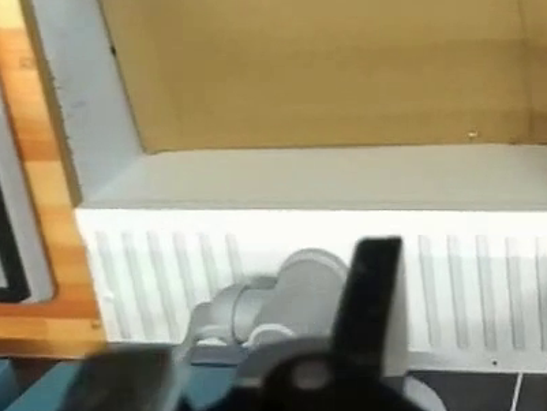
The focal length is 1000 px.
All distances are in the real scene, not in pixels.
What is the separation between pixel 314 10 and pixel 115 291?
0.768ft

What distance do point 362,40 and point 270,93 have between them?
8.2 centimetres

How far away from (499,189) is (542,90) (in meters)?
0.085

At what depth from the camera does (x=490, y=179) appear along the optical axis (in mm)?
631

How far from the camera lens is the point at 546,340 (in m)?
0.622

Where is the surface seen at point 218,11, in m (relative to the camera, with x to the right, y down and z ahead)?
(-0.036, -0.133, 0.706)

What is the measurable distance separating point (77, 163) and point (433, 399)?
28.4 cm

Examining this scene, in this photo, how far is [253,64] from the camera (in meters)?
0.718

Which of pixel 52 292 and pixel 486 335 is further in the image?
pixel 52 292

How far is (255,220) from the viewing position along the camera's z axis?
2.165ft

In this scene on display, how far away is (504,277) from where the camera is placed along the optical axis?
2.011 feet

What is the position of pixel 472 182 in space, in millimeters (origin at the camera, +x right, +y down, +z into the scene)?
(126, -14, 632)

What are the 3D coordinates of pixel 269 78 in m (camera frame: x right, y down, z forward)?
(-0.002, -0.089, 0.719)

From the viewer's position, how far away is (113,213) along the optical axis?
2.286 ft

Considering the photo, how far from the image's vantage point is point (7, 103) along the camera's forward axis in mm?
701

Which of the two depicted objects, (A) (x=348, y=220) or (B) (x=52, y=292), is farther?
(B) (x=52, y=292)

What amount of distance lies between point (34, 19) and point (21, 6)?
0.038ft

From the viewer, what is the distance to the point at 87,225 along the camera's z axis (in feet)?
2.331

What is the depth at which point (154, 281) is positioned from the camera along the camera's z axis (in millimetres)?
712

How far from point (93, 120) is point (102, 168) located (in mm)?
33
